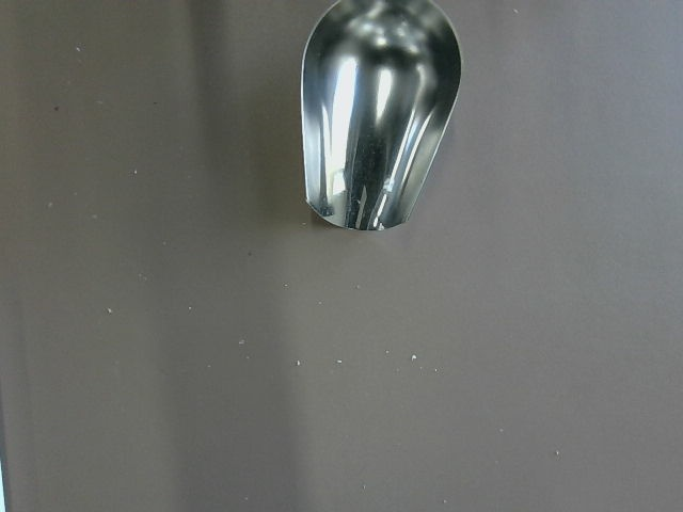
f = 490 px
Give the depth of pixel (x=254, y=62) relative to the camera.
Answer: 33.5 cm
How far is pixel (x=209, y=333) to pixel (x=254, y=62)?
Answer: 18.9 cm
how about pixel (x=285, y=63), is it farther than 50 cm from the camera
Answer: no
